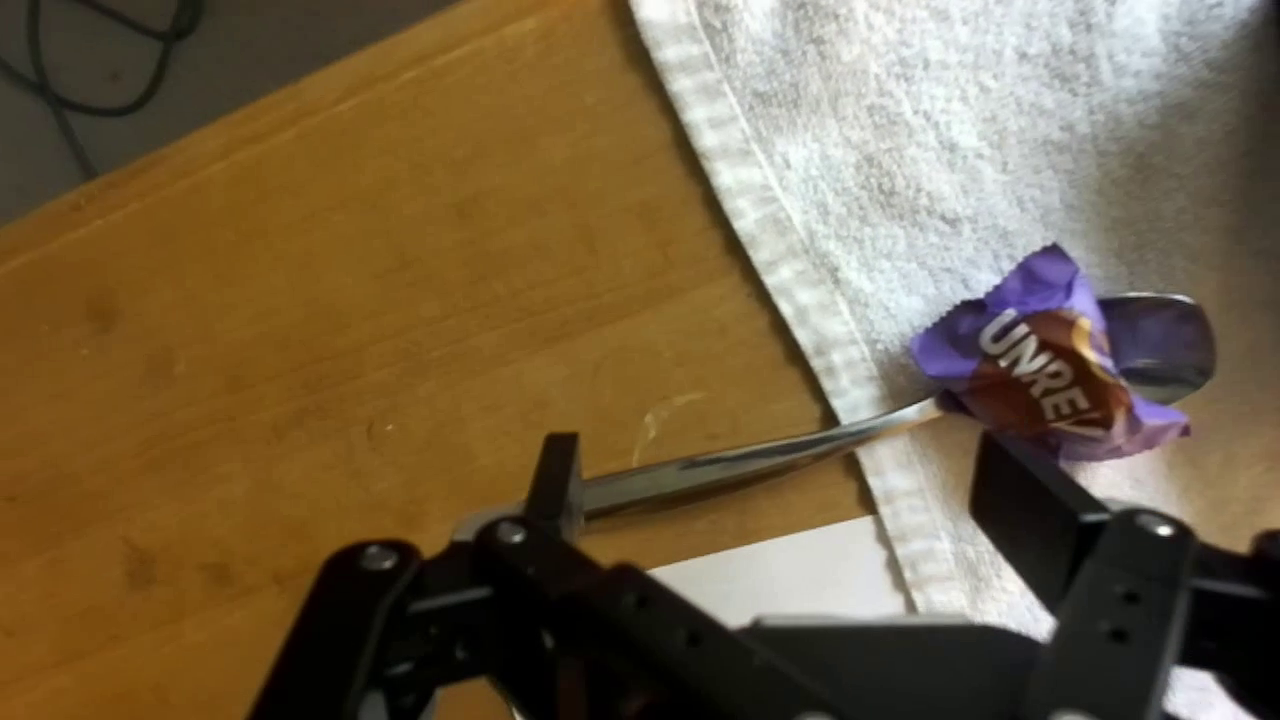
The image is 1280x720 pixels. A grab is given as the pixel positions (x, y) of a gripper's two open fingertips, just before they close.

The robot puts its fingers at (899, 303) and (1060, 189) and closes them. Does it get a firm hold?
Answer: No

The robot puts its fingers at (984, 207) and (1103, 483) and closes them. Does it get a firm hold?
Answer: Yes

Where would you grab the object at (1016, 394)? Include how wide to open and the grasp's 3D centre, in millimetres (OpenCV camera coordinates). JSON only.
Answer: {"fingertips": [[848, 466], [1106, 297]], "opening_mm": 82, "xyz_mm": [92, 5, 206]}

